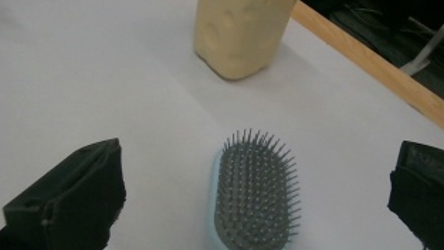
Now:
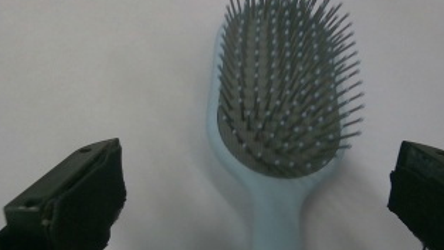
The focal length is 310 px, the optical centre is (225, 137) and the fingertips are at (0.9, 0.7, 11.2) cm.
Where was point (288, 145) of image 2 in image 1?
[257, 239]
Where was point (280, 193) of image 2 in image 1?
out of view
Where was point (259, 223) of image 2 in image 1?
out of view
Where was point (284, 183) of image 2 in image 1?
out of view
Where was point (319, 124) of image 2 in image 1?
[275, 226]
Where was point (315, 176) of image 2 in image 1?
out of view
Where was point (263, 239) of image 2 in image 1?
out of view
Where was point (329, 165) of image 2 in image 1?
out of view
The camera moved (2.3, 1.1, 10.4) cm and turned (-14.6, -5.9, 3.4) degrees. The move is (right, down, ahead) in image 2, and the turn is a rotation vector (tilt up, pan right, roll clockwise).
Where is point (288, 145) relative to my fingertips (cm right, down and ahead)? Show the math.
Same point in image 1: (257, 239)
Lens distortion: small, but the shift is too small to rely on once the turn is undone
Estimated depth ~ 14.1 cm
Right of the camera = (x - centre x) * depth / focal length = (288 - 225) * 14.1 / 310 = 2.9 cm
Down from the camera = (y - centre y) * depth / focal length = (145 - 137) * 14.1 / 310 = 0.4 cm
From the fingertips = (right, down, depth) - fingertips = (2.9, 0.4, 14.1) - (0.9, 0.7, 11.2) = (2.0, -0.3, 2.9) cm
Would closing now pinch that exact spot? no
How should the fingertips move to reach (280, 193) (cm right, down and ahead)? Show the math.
Same point in image 1: out of view, so can't triangulate
Estimated depth ~ 13.9 cm
Right of the camera = (x - centre x) * depth / focal length = (280 - 225) * 13.9 / 310 = 2.5 cm
Down from the camera = (y - centre y) * depth / focal length = (193 - 137) * 13.9 / 310 = 2.5 cm
From the fingertips = (right, down, depth) - fingertips = (2.5, 2.5, 13.9) - (0.9, 0.7, 11.2) = (1.6, 1.8, 2.7) cm
Would closing now pinch that exact spot? no
